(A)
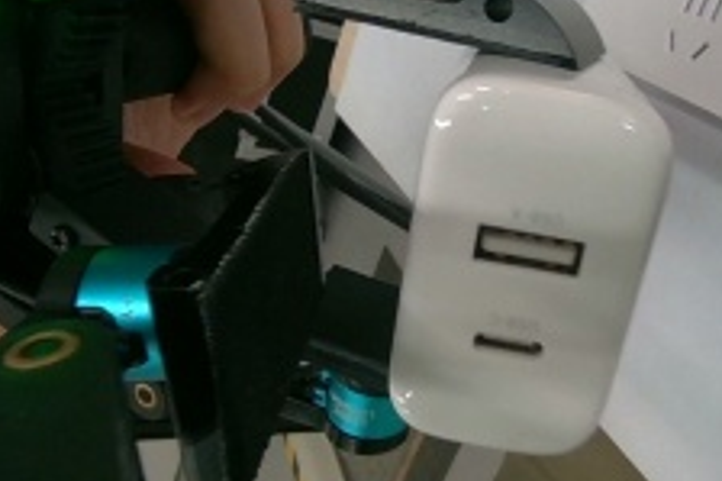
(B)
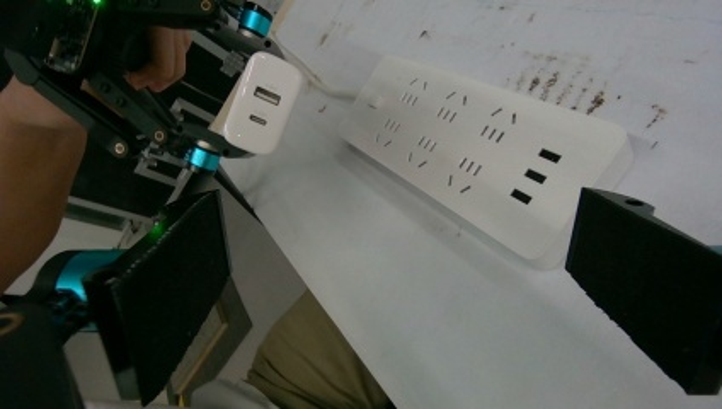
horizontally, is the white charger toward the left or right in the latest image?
Left.
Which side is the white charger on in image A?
Right.
